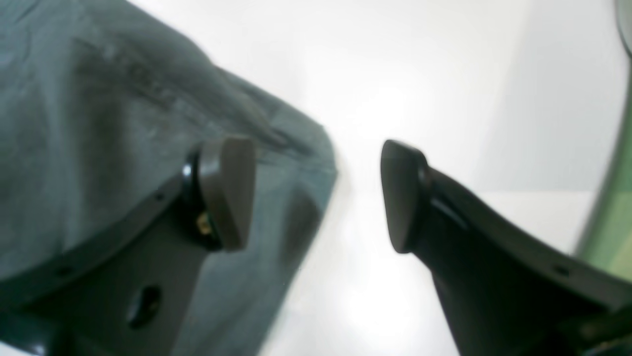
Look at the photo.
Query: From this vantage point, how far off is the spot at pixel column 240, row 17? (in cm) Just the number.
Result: 16.0
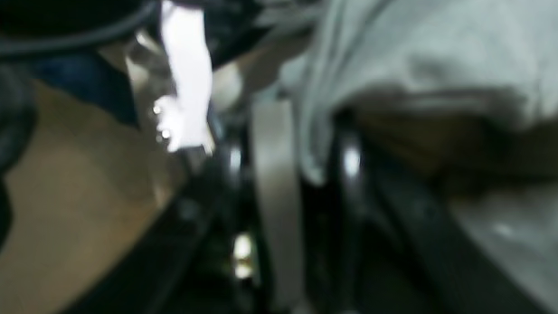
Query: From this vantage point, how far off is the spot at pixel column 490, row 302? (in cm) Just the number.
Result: 6.0
